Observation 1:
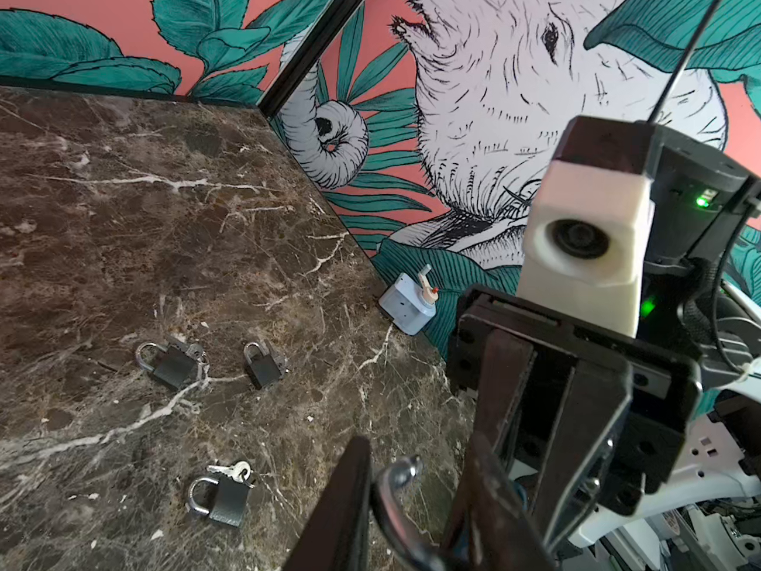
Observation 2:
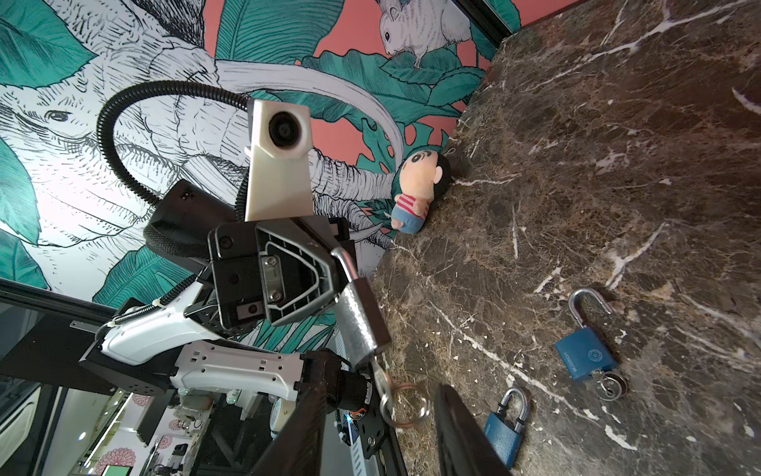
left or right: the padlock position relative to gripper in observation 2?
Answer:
right
